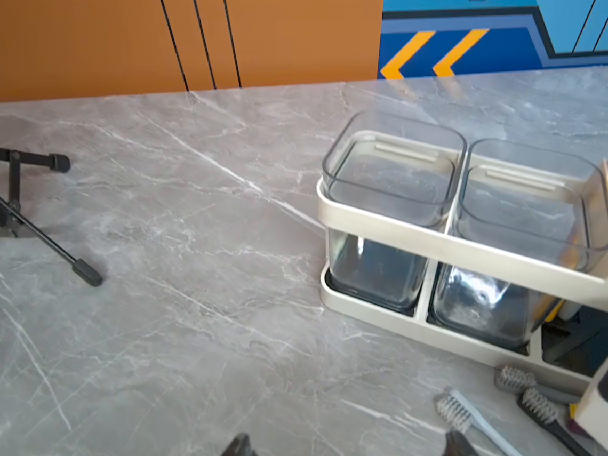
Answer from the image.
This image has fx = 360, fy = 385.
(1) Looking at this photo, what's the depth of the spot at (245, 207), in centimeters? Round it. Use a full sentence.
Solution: The spot at (245, 207) lies at roughly 35 cm from the camera.
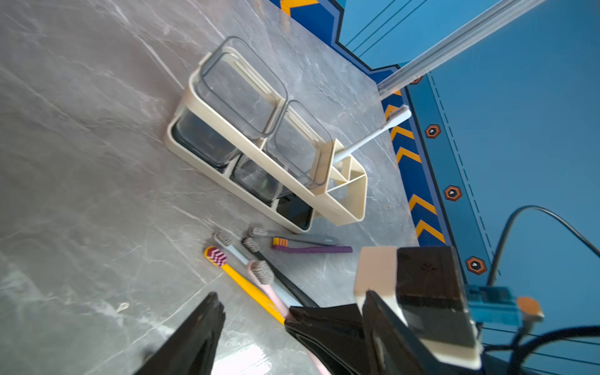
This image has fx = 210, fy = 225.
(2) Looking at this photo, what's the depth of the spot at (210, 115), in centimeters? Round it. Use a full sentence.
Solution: The spot at (210, 115) lies at roughly 18 cm from the camera.
